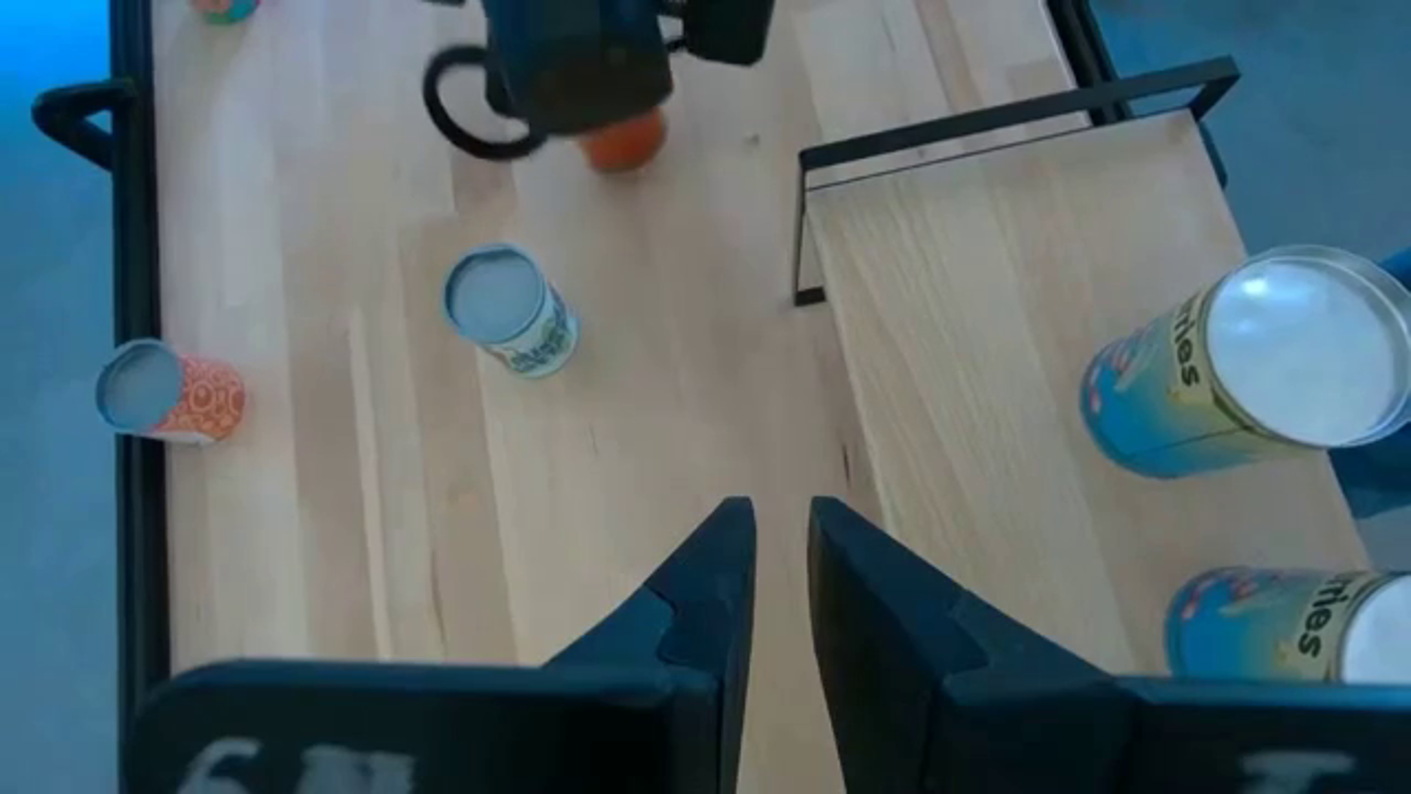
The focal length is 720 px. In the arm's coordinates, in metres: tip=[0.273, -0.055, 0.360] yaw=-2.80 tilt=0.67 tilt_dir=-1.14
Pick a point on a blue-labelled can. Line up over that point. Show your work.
Blue-labelled can: at (1262, 625)
Where the gripper would land: (770, 610)
Error right in the picture ≈ 0.172 m
Error up in the picture ≈ -0.014 m
Picture right, in the arm's axes = (cos(yaw), sin(yaw)) = (cos(-2.80), sin(-2.80)) = (-0.942, -0.335)
Picture up, in the arm's axes = (-sin(yaw), cos(yaw)) = (0.335, -0.942)
Move = error right × picture right + error up × picture up = 0.172 × (-0.942, -0.335) + (-0.014) × (0.335, -0.942) = (-0.167, -0.044) m
New position = tip + move = (0.273, -0.055) + (-0.167, -0.044) = (0.106, -0.099) m
Length of the move = √((-0.167)² + (-0.044)²) = 0.173 m
Lined up before the move (within 0.02 m)? 0.173 ≥ 0.02, so no
